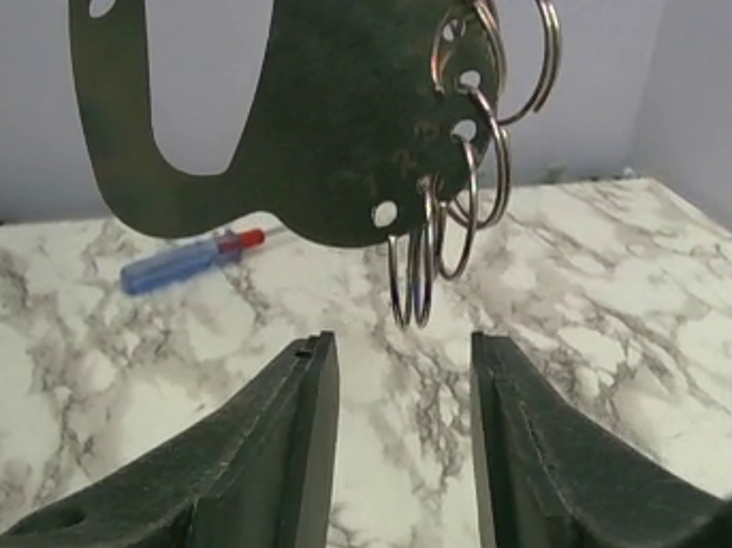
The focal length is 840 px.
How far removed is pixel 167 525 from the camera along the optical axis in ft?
0.23

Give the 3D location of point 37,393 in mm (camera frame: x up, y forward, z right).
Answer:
(-72, 527, -199)

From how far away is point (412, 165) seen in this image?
5.08 inches

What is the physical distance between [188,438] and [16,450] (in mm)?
430

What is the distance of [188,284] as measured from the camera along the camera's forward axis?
64.4 cm

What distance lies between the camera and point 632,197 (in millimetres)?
854

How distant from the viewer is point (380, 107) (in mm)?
134

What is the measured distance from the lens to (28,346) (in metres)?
0.57

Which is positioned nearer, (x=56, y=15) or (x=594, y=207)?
(x=56, y=15)

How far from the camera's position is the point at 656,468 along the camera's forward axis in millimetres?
85

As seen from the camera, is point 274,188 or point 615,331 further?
point 615,331

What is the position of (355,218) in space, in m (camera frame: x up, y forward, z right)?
(0.009, 0.133, -0.001)

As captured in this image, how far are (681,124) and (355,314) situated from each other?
0.47m

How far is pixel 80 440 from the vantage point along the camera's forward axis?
1.623 feet

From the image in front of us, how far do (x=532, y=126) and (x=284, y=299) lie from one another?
39.7 centimetres

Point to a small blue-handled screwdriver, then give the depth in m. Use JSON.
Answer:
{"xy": [193, 259], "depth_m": 0.656}

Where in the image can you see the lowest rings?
(415,265)

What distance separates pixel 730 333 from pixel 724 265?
4.77 inches

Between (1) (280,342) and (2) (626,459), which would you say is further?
(1) (280,342)
